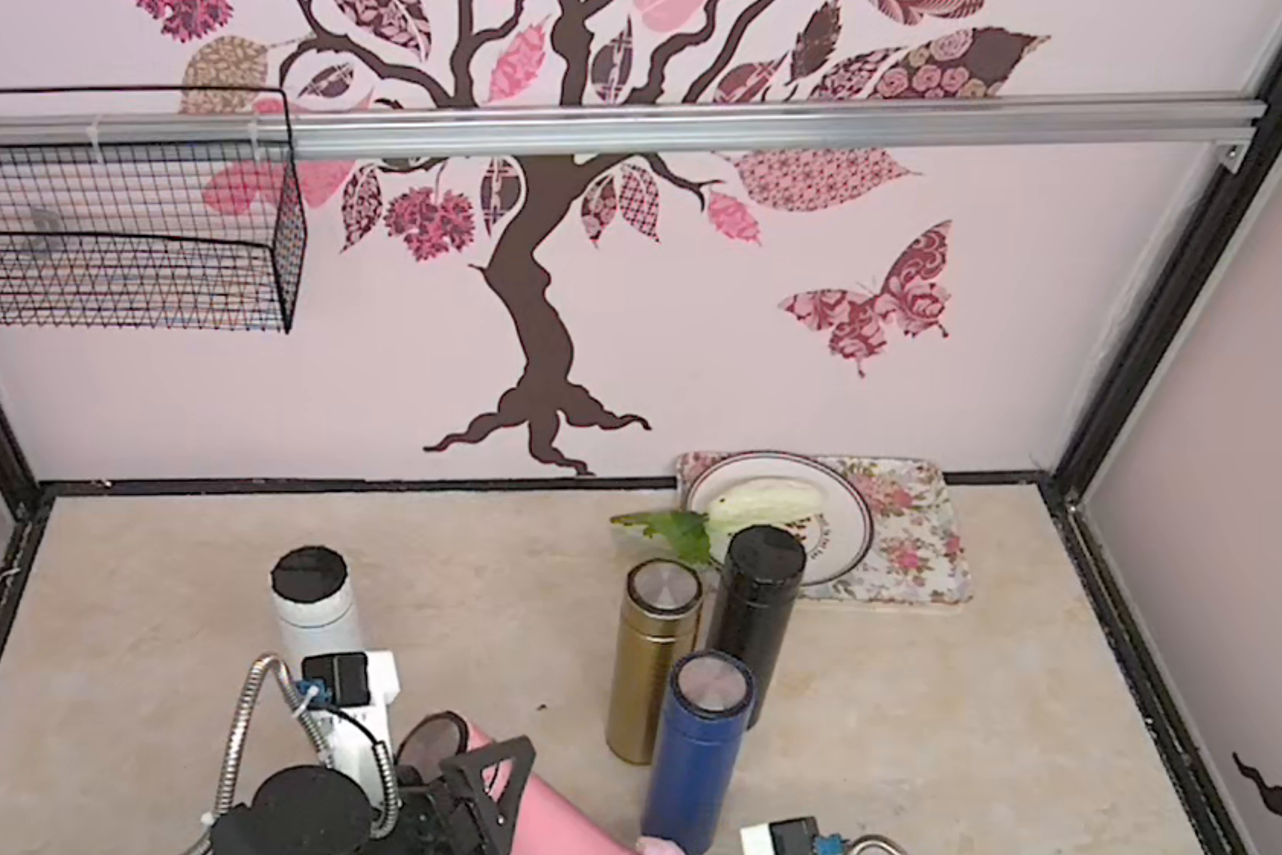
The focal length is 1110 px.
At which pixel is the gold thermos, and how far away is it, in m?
(663, 602), 0.859 m
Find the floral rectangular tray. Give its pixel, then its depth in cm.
(918, 555), 117.5 cm
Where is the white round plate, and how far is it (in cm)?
(793, 491), 116.8 cm
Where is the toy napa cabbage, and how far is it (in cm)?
(737, 505), 115.5 cm
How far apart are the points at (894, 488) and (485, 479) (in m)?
0.457
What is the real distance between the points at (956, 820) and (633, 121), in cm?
67.2
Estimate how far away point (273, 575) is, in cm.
86.7
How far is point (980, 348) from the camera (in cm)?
118.0
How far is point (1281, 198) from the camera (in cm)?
96.3
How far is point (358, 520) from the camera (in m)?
1.208
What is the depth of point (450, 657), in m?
1.090
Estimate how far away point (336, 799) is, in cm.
53.0
